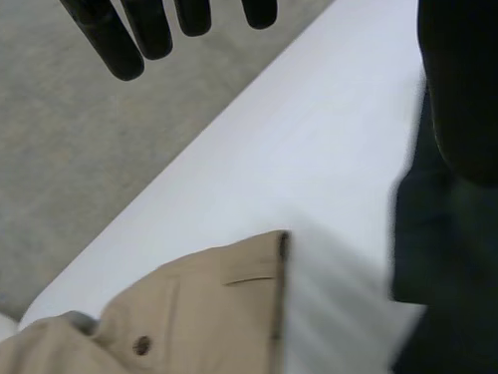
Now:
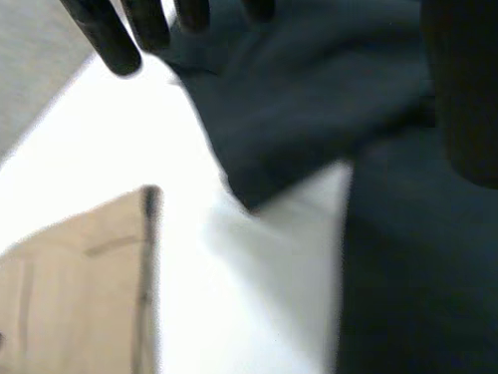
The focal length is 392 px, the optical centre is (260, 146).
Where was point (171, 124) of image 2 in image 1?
[304, 175]
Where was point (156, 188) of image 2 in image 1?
[290, 235]
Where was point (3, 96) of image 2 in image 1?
[153, 132]
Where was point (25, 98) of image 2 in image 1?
[169, 135]
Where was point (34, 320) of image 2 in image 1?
[177, 334]
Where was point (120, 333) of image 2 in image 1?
[252, 363]
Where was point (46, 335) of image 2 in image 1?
[187, 350]
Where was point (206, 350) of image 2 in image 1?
out of view
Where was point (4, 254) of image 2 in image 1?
[156, 271]
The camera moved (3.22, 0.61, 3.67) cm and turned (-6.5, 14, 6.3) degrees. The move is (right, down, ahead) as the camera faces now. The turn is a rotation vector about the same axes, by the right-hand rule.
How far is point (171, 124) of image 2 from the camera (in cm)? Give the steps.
In image 1: (304, 175)
Lens distortion: small
Corrected for the turn = (304, 175) rotated by (6.5, -14, -6.3) degrees = (208, 131)
Shift in x = 208 - 171 = 37 px
Pixels from centre = 208 - 260 = -52 px
Depth = (focal length · move right - pixels from centre · move ahead) / shift = (392 · 3.22 - (-52) · 3.67) / 37 = (1262.24 - (-190.84)) / 37 = 1453.08 / 37 = 39.3 cm
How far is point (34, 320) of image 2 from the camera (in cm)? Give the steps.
In image 1: (177, 334)
Lens distortion: small
Corrected for the turn = (177, 334) rotated by (6.5, -14, -6.3) degrees = (97, 307)
Shift in x = 97 - 34 = 63 px
Pixels from centre = 97 - 260 = -163 px
Depth = (focal length · move right - pixels from centre · move ahead) / shift = (392 · 3.22 - (-163) · 3.67) / 63 = (1262.24 - (-598.21)) / 63 = 1860.45 / 63 = 29.5 cm
